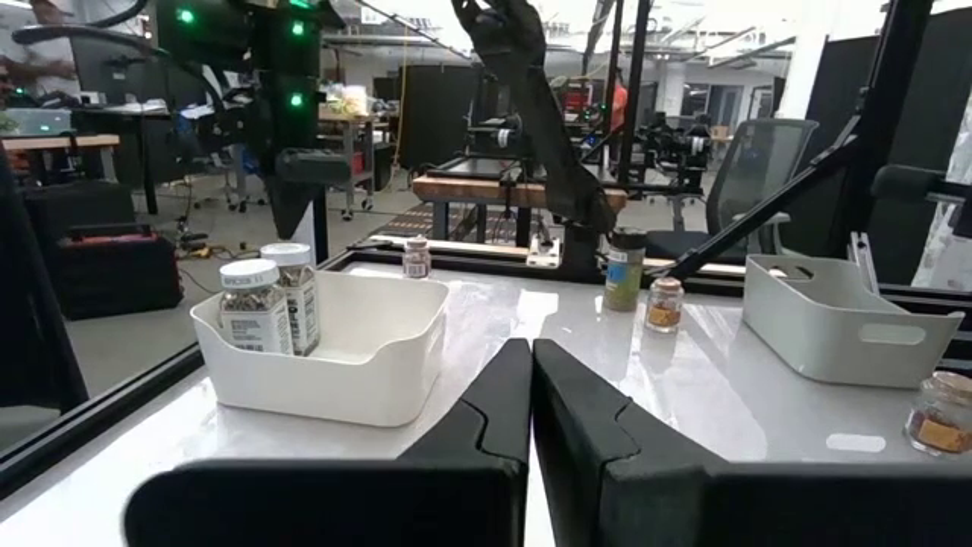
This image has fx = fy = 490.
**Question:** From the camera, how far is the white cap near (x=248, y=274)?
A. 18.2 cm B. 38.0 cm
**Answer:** B. 38.0 cm

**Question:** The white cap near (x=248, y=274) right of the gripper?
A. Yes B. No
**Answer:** B. No

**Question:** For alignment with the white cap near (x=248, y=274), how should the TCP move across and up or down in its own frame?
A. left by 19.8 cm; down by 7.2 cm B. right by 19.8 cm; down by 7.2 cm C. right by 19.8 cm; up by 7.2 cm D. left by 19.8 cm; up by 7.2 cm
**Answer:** A. left by 19.8 cm; down by 7.2 cm

